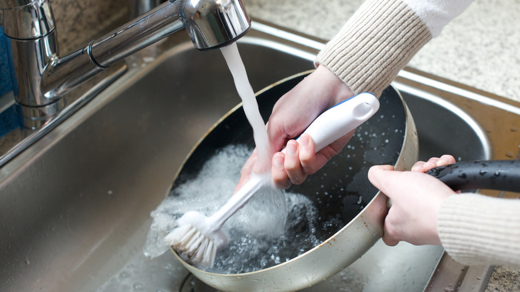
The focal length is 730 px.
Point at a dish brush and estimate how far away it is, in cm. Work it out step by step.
Pixel: (209, 229)
Opposite edges: (179, 253), (373, 95)
Apparent size = √((373 − 179)² + (253 − 95)²) = 250 px
Real size ≈ 25.8 cm
Distance from the camera = focal length × real size ÷ apparent size = 730 × 25.8 ÷ 250 = 75.3 cm
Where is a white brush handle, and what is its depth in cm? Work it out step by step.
Pixel: (321, 139)
Opposite edges: (211, 221), (373, 95)
Apparent size = √((373 − 211)² + (221 − 95)²) = 205 px
Real size ≈ 19.9 cm
Distance from the camera = focal length × real size ÷ apparent size = 730 × 19.9 ÷ 205 = 70.9 cm
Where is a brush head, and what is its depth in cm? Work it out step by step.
Pixel: (196, 240)
Opposite edges: (177, 225), (215, 255)
Apparent size = √((215 − 177)² + (255 − 225)²) = 48 px
Real size ≈ 5.0 cm
Distance from the camera = focal length × real size ÷ apparent size = 730 × 5.0 ÷ 48 = 76.0 cm
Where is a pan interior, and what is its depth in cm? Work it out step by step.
Pixel: (319, 187)
Opposite edges: (175, 215), (403, 135)
Apparent size = √((403 − 175)² + (215 − 135)²) = 242 px
Real size ≈ 26.8 cm
Distance from the camera = focal length × real size ÷ apparent size = 730 × 26.8 ÷ 242 = 80.8 cm
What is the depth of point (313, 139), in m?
0.728
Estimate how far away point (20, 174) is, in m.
0.805
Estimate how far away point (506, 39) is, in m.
1.016
